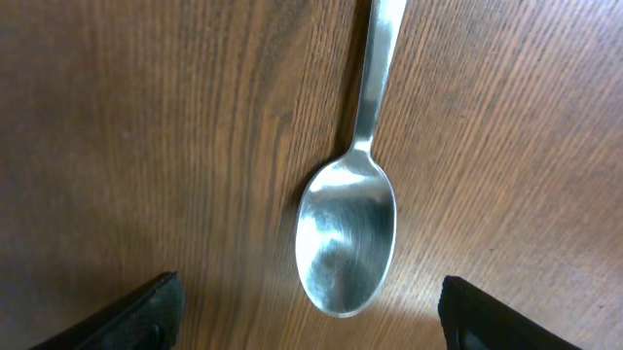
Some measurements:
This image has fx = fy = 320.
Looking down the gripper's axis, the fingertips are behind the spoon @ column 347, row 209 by 0.04 m.
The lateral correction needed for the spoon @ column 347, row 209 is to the right.
